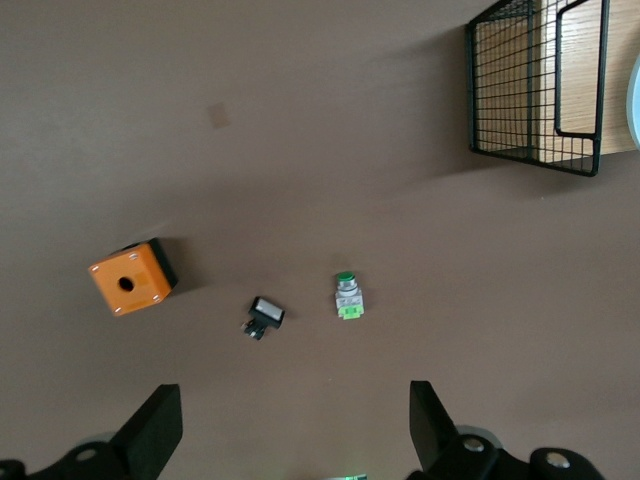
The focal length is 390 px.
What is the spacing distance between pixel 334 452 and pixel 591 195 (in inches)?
22.85

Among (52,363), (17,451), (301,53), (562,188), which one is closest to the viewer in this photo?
(301,53)

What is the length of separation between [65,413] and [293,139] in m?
0.60

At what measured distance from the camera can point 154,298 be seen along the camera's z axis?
0.51 meters

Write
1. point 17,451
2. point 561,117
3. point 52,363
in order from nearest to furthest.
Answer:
point 561,117, point 52,363, point 17,451

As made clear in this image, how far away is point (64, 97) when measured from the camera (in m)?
0.50

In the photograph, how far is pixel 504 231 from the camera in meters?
0.56

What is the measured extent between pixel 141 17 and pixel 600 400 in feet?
2.93

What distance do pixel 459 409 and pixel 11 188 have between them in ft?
2.50

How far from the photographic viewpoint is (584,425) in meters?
0.66

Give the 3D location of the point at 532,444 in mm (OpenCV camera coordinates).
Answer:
(368, 352, 674)

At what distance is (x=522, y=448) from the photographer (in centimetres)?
67.8

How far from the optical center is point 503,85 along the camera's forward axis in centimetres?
42.9

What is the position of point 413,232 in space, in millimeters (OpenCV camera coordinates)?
(130, -17, 556)

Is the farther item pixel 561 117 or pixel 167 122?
pixel 167 122

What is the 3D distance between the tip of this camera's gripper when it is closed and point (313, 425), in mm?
555

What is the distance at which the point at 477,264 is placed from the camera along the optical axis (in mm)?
572

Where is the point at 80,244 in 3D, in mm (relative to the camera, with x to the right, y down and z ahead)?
(-353, 0, 560)

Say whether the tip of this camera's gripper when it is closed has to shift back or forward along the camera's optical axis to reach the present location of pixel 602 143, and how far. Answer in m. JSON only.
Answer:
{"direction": "forward", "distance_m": 0.196}

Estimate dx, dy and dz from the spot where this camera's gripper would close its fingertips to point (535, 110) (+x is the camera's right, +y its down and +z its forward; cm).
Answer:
(21.3, -19.0, 20.2)

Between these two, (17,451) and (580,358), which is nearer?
(580,358)

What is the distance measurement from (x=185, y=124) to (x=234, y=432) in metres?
0.51

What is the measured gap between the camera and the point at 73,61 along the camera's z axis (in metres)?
0.49

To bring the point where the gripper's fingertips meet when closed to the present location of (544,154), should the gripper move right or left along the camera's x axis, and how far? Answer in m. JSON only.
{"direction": "right", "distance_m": 0.223}

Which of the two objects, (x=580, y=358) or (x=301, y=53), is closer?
(x=301, y=53)

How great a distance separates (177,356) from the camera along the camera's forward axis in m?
0.62

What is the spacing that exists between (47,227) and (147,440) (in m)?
0.56
